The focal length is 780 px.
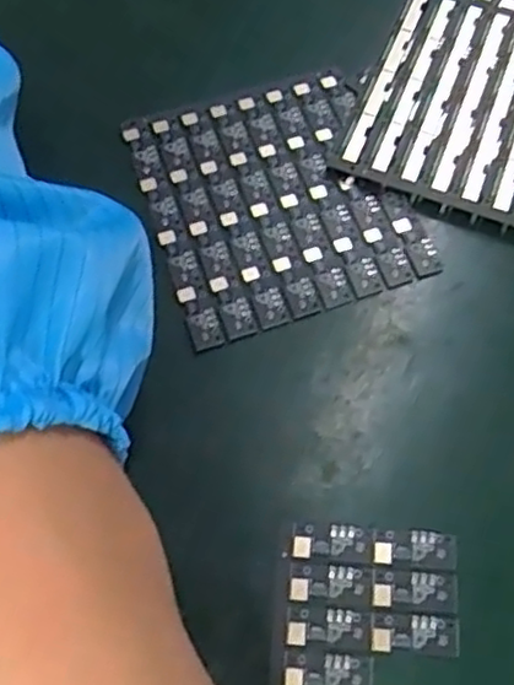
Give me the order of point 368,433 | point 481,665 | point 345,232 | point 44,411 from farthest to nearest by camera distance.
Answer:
point 345,232, point 368,433, point 481,665, point 44,411

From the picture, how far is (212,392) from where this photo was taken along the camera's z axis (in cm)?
27.1

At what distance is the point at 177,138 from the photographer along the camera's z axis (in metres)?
0.311

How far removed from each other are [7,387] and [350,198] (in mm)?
166

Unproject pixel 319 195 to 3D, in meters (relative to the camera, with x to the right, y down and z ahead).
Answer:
(0.024, -0.057, 0.300)

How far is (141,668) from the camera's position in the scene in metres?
0.166

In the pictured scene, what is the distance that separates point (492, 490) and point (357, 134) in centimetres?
14.4

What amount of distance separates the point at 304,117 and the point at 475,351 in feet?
0.390

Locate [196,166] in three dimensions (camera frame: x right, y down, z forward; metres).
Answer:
(-0.024, -0.070, 0.305)

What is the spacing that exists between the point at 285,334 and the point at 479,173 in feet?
0.328

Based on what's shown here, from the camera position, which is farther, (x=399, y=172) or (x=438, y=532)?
(x=399, y=172)

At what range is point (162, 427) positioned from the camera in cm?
26.5

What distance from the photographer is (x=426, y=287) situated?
0.283m

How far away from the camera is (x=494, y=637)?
0.238m

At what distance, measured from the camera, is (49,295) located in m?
0.188

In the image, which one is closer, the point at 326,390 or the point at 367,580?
the point at 367,580

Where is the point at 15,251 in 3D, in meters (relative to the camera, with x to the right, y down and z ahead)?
(-0.056, -0.021, 0.183)

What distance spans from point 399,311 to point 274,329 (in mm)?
46

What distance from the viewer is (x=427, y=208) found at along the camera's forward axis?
0.970 ft

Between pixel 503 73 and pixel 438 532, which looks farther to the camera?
pixel 503 73

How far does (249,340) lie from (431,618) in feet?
0.349

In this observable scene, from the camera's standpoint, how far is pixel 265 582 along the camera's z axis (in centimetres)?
24.7

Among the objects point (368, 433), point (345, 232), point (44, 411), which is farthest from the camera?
point (345, 232)
